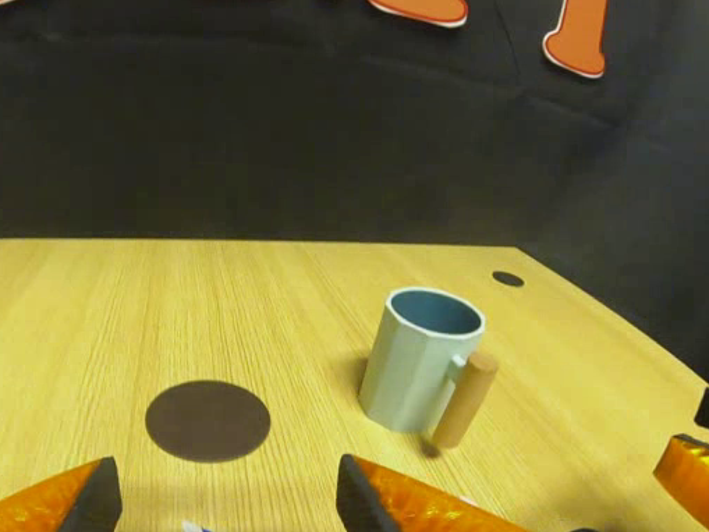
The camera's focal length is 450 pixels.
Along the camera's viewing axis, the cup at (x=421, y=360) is 0.301 meters out.
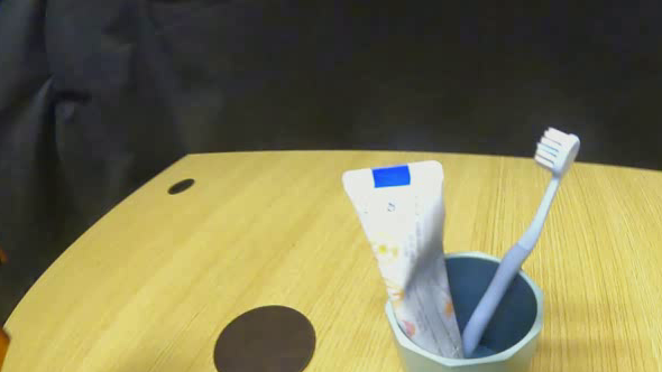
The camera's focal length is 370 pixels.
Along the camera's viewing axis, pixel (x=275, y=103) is 0.604 meters out.
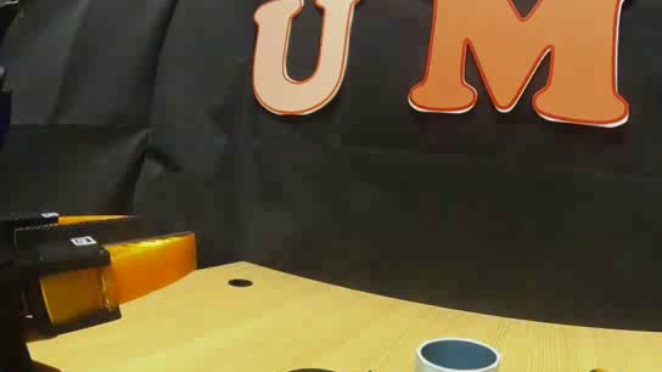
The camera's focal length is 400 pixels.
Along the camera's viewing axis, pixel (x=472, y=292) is 0.658 meters out.
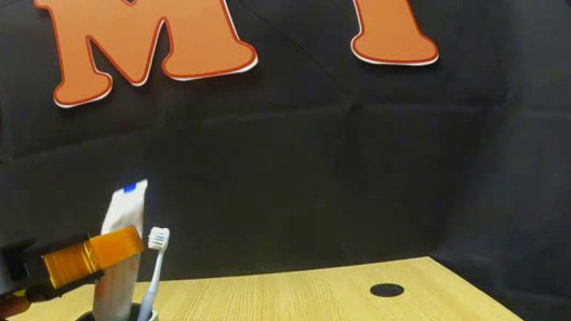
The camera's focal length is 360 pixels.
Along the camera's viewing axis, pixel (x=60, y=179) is 0.569 meters out.
